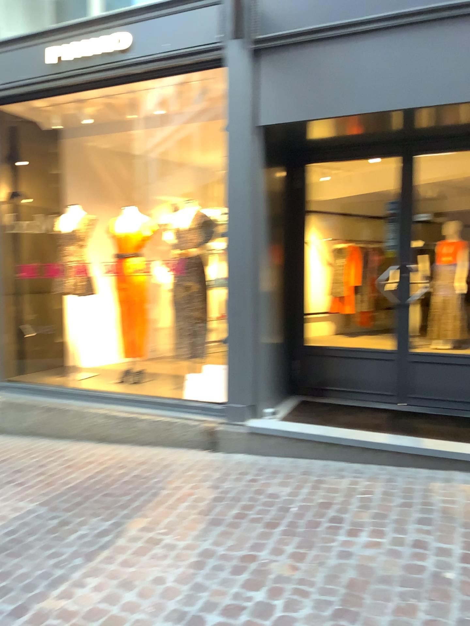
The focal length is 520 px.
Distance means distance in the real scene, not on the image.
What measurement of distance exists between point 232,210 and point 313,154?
93cm

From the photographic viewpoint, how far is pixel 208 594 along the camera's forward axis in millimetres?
2195

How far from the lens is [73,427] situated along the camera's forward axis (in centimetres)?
464

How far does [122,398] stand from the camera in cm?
473

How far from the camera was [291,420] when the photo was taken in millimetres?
3943

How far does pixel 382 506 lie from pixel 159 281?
9.23 feet

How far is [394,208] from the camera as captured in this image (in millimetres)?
4480

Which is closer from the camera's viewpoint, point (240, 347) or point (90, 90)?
point (240, 347)

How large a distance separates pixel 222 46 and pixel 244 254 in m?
1.59

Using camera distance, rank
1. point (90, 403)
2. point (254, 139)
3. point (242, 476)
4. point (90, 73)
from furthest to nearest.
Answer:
point (90, 403) > point (90, 73) > point (254, 139) > point (242, 476)

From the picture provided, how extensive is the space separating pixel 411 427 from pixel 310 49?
9.21 ft

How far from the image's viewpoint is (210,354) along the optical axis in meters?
4.78

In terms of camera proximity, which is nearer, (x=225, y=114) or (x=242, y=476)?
(x=242, y=476)

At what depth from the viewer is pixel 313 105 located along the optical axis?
12.1 ft

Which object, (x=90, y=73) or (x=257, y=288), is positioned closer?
(x=257, y=288)

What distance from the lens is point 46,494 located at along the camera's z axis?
3.41 meters

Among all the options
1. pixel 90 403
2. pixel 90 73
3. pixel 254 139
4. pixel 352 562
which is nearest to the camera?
pixel 352 562

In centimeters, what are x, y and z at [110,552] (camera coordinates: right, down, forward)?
(-62, 124, 260)

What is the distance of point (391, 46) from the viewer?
11.4 ft

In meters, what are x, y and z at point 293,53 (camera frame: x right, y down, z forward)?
(0.43, -1.82, 3.73)

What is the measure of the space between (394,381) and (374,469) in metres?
1.26

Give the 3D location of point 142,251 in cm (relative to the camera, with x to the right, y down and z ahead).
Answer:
(-86, -51, 486)

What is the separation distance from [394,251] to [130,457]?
2.78 meters
